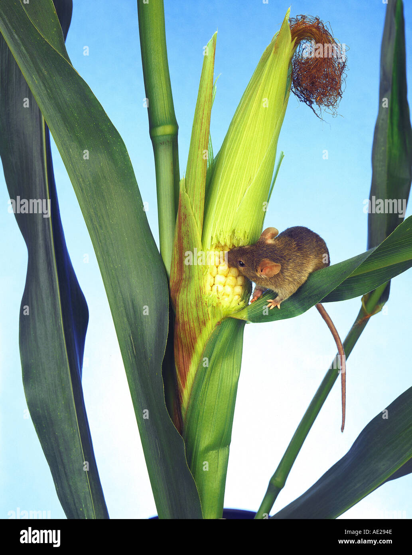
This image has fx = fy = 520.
**How far is the brown corn silk from me, looking through this camera? Round it.**
0.34m

**Out of the green stem near (316, 407) and the mouse, which is closer in?**
the mouse

**Which one is closer up, the corn leaf near (213, 415) or pixel (49, 60)?**
pixel (49, 60)

**Is pixel (208, 271) less than 0.6m away from where the picture was taken? True or false?**
true

**Checking: how far is pixel (51, 58) from my camera right now? Round it.**
0.28m

**Distance from camera to pixel (247, 258): does it exceed 0.1m? True or false?**
true

